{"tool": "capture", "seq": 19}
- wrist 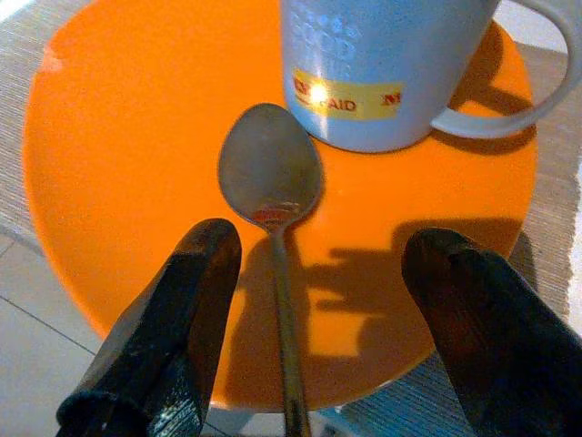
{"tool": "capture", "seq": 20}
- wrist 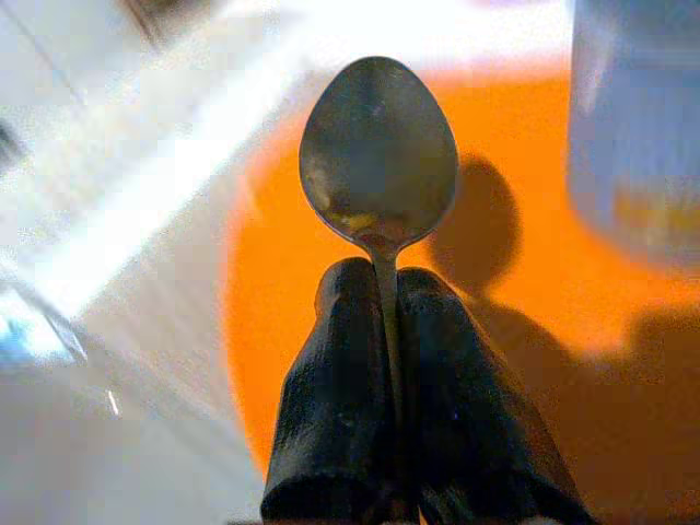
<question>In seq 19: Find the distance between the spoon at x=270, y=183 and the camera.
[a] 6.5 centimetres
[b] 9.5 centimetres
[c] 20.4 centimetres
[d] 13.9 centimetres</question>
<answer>[d]</answer>
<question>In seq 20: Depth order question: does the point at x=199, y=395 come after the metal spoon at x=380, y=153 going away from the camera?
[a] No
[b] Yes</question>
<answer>[b]</answer>
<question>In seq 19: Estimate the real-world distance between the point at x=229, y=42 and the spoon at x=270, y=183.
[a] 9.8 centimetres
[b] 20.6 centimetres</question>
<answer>[a]</answer>
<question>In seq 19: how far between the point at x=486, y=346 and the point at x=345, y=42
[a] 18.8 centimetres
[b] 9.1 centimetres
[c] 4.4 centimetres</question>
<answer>[b]</answer>
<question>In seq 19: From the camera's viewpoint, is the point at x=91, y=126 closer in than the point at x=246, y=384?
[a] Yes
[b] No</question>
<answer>[b]</answer>
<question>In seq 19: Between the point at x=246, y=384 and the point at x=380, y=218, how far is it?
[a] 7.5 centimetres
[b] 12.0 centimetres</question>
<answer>[a]</answer>
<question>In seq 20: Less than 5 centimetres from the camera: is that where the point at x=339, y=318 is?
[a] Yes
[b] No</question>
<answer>[b]</answer>
